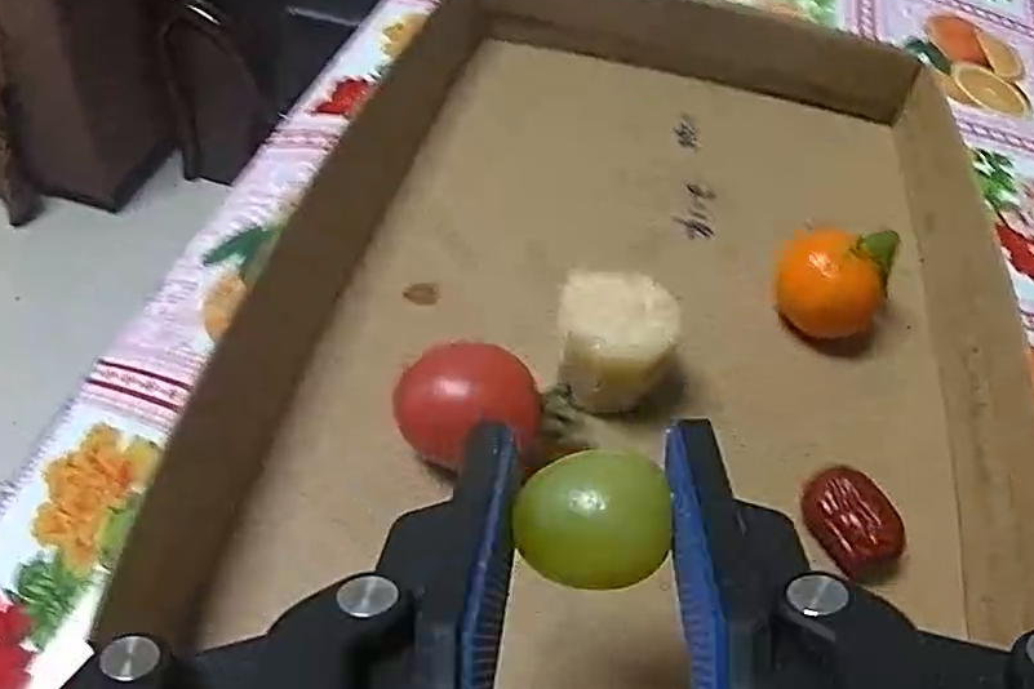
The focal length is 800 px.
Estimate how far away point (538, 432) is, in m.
0.19
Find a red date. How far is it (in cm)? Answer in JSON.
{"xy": [852, 511], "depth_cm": 18.5}
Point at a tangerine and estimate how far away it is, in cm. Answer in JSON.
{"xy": [830, 281], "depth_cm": 22.9}
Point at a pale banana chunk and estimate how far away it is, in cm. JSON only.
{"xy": [620, 339], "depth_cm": 19.6}
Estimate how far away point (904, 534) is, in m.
0.18
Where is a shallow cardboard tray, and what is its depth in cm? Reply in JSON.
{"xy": [979, 221], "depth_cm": 25.1}
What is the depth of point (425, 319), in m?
0.23
